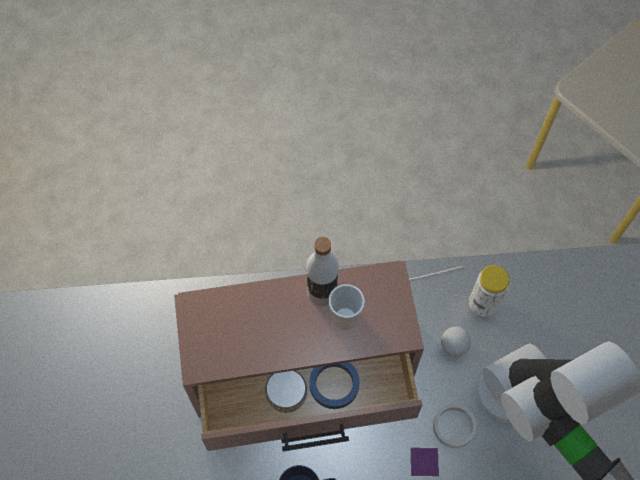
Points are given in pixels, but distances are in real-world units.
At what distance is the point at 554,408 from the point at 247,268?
4.978 ft

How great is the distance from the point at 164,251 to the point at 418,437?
1322mm

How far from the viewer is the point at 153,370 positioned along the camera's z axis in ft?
6.55

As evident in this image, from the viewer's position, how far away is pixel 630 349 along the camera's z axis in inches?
79.52

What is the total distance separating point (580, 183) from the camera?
3.08 metres

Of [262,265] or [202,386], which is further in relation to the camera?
[262,265]

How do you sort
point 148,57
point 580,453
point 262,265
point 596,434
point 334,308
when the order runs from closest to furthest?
point 580,453
point 334,308
point 596,434
point 262,265
point 148,57

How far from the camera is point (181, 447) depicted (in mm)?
1923

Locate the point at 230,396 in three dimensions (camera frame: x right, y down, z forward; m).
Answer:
(-0.184, 0.322, 1.830)

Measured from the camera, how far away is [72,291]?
207.6 cm

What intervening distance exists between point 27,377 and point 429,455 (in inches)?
35.62

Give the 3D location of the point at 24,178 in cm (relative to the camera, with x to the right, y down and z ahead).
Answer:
(-102.2, -21.3, 308.0)

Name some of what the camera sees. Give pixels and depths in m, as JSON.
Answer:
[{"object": "bottle", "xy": [321, 272], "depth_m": 1.652}]

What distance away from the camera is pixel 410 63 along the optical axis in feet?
10.80

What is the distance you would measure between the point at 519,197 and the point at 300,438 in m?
1.50

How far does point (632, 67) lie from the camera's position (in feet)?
8.94

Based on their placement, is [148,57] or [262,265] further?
[148,57]

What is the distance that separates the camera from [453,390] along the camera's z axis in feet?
6.49
